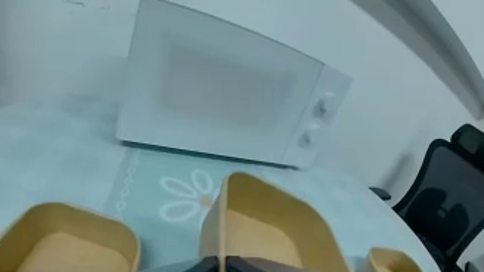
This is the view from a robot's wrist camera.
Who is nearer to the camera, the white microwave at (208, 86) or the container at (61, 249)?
container
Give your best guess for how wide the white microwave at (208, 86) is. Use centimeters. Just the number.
23.6
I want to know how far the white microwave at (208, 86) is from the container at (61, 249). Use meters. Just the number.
0.313
